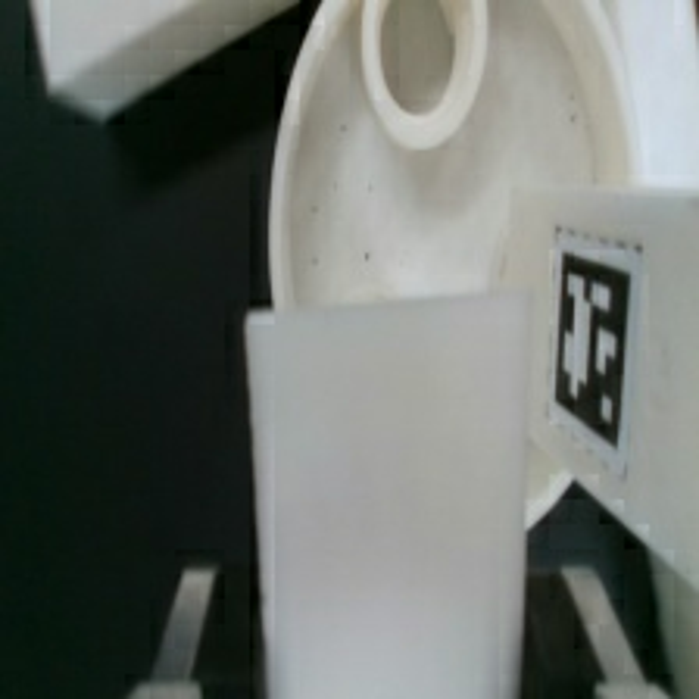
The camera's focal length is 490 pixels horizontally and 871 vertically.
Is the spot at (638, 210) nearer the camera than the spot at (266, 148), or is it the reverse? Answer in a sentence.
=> Pretty sure it's the spot at (638, 210).
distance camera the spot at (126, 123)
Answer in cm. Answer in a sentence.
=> The depth is 16.3 cm.
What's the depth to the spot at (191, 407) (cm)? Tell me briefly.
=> Depth: 16.9 cm.
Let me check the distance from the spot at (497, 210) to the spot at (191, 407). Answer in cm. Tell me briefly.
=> Around 10.8 cm, point to point.
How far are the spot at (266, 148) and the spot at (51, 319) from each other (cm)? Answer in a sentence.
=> The distance is about 8.0 cm.
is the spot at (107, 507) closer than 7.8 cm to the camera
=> No
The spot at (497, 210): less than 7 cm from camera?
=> No
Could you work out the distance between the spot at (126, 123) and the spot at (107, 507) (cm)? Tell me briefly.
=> Straight line: 7.4 cm.
